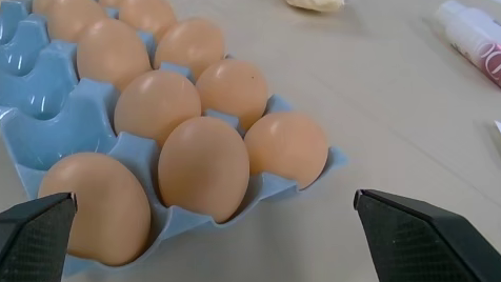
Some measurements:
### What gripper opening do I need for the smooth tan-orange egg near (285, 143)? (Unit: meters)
0.040 m

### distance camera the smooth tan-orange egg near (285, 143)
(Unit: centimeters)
19.7 cm

